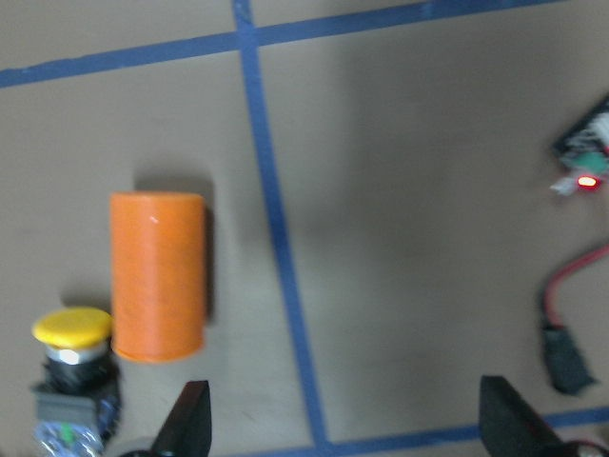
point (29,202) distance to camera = 9.5 inches.
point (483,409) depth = 5.6 inches.
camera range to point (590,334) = 9.6 inches.
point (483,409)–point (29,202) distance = 9.6 inches.
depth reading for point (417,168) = 9.3 inches.
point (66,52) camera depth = 9.0 inches.
